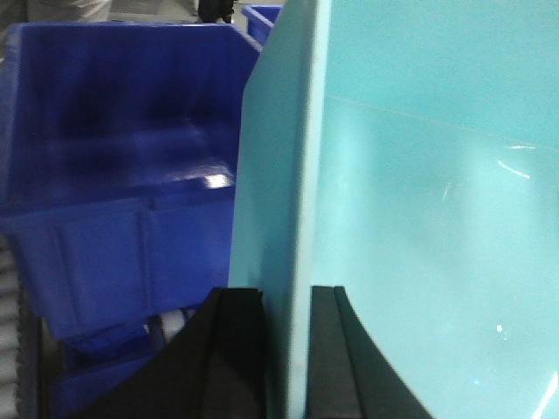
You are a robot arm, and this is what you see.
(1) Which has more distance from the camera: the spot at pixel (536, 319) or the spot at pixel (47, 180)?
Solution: The spot at pixel (47, 180)
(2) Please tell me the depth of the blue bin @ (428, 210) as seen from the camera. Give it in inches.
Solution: Around 8.7 in
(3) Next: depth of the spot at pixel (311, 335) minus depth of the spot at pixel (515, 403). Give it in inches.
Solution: Around -4.4 in
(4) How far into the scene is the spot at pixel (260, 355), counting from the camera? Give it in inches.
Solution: Around 3.5 in
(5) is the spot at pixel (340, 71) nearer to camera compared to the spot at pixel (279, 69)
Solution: Nope
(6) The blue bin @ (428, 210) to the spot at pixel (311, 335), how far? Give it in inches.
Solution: Around 6.0 in
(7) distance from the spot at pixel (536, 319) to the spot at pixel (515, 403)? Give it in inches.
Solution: Around 1.8 in
